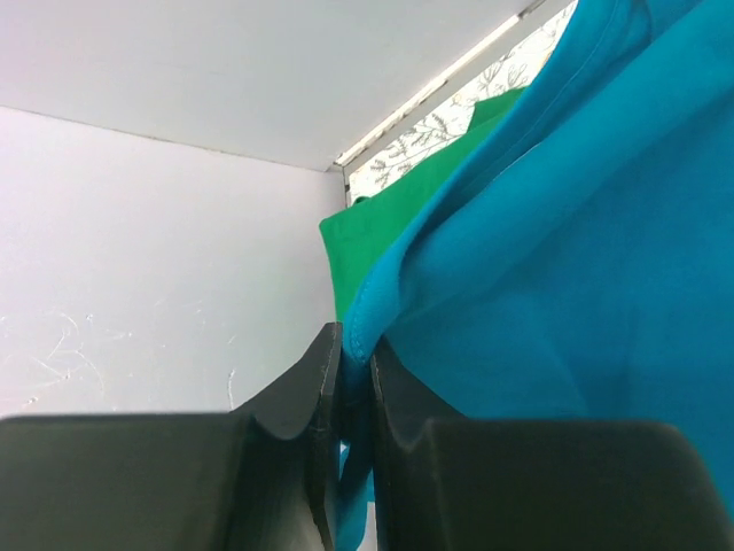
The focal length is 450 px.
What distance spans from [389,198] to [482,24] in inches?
5.46

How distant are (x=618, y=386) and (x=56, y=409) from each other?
35.6 centimetres

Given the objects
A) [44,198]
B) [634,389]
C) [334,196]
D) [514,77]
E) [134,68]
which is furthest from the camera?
[334,196]

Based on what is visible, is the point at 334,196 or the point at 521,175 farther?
the point at 334,196

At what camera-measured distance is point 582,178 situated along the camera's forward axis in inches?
6.39

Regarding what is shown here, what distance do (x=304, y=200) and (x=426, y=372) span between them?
0.347 meters

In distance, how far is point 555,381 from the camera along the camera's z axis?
18.7 centimetres

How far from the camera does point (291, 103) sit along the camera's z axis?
389mm

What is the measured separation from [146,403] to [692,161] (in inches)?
14.75

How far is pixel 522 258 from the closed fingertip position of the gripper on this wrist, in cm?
7.5

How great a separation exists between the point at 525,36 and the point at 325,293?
287 millimetres

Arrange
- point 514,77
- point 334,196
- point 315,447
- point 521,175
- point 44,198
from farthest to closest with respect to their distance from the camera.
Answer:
point 334,196
point 44,198
point 514,77
point 521,175
point 315,447

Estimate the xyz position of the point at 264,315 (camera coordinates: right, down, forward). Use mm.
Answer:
(-89, 34, 428)

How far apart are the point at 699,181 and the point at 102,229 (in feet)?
1.295

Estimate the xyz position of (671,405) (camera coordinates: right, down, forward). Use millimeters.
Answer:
(123, 50, 175)

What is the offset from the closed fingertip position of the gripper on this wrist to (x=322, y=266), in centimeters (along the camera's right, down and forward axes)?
(-3.6, -3.2, 32.8)

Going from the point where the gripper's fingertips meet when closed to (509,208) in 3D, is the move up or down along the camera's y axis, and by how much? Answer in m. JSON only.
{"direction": "up", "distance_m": 0.043}

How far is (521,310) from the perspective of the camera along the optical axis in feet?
0.593

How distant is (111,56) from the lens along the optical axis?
318 mm

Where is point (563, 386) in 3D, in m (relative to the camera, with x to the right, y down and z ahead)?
(0.086, 0.045, 0.188)

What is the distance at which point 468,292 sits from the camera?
0.169 m

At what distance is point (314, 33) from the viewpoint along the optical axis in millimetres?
315

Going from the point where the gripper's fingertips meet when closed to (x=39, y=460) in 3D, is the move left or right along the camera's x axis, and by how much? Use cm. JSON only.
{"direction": "left", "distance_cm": 2.1}

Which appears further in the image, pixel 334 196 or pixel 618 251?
pixel 334 196

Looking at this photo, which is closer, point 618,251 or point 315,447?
point 315,447

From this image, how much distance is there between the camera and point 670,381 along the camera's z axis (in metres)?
0.174

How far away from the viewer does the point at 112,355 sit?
13.75 inches
